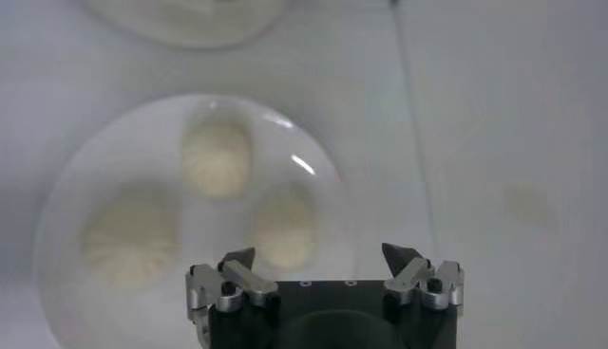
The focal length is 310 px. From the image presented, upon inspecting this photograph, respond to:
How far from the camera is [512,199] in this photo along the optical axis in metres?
0.372

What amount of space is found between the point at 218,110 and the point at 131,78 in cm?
9.8

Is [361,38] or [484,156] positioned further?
[361,38]

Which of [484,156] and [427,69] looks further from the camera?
[427,69]

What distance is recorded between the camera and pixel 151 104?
1.127 ft

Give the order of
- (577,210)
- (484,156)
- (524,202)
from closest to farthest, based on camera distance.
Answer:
(577,210) < (524,202) < (484,156)

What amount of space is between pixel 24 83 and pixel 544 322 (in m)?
0.599

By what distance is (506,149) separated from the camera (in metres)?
0.375

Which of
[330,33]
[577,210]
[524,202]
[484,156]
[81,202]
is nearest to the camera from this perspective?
[81,202]

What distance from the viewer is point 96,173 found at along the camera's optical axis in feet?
0.966

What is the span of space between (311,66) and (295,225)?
0.223m

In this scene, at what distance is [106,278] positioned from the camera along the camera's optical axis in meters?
0.290

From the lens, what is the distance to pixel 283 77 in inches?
16.51

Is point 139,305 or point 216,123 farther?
point 216,123

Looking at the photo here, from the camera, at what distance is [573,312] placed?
0.323 m

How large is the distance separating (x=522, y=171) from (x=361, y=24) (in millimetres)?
317

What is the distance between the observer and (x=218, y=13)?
39.4 centimetres

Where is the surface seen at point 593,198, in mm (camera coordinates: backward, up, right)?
(-303, -18, 281)

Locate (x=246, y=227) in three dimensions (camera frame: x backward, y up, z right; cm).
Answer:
(-35.7, -5.3, -6.8)

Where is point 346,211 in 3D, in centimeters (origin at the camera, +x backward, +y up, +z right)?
(-40.3, -3.9, 5.1)

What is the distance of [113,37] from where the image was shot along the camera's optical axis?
0.341 metres

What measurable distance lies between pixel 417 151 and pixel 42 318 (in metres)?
0.491

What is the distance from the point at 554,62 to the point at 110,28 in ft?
1.568
